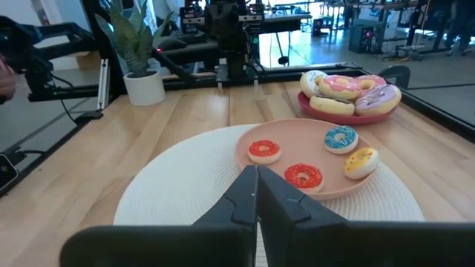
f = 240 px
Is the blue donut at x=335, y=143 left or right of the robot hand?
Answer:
Right!
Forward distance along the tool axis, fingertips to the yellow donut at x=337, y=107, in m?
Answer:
0.330 metres ahead.
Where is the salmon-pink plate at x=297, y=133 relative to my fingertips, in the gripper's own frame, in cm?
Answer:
Move the gripper 9.5 centimetres right, 8.7 centimetres down and 29.6 centimetres forward.
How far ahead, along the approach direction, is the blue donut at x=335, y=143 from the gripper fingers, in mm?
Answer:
Approximately 237 millimetres.
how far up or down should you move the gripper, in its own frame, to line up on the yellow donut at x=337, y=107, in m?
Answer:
The gripper's vertical error to the yellow donut at x=337, y=107, expressed in its own frame, is 0.048 metres down.
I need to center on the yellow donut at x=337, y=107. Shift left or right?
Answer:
The answer is right.
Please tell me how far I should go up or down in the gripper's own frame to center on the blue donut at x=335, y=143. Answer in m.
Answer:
The gripper's vertical error to the blue donut at x=335, y=143, expressed in its own frame, is 0.081 metres down.
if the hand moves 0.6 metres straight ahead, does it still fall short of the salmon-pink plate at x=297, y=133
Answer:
No.
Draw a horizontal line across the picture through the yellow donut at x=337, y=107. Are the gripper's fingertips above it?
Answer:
No.
